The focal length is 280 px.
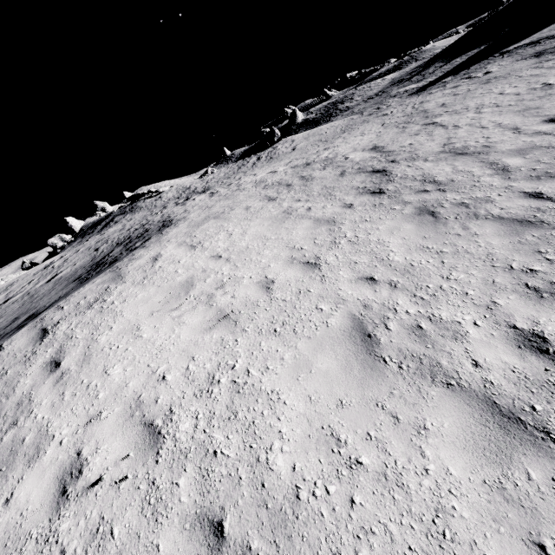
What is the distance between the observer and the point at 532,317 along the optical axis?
3664 millimetres

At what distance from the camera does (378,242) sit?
6.09 metres

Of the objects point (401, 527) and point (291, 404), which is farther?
point (291, 404)

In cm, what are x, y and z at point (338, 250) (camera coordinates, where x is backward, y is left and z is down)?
(-627, -138, -62)

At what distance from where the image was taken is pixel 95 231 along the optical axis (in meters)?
32.7

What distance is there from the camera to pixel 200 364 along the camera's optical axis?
14.4 ft

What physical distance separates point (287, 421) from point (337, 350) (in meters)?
1.20

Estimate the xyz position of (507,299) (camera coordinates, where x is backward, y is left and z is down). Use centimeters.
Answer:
(-400, -332, 32)

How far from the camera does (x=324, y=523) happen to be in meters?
2.50

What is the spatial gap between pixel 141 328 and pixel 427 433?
5002mm

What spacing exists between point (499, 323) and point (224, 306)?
449 cm

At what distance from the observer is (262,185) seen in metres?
15.1

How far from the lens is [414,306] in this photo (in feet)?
14.2

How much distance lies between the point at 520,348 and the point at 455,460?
5.64 feet

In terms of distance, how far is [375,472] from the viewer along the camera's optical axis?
2.73 meters

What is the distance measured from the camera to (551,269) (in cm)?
417

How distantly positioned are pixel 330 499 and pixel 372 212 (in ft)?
21.5

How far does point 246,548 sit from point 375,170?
11.0 m

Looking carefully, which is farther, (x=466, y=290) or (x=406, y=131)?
(x=406, y=131)

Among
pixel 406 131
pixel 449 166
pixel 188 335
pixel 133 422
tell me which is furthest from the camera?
pixel 406 131

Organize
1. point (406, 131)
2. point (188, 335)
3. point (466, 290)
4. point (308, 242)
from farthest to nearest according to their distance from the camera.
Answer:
point (406, 131) > point (308, 242) > point (188, 335) > point (466, 290)

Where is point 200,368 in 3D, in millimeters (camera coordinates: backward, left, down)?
(-4324, 1196, 1426)

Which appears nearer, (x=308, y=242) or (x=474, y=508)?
(x=474, y=508)
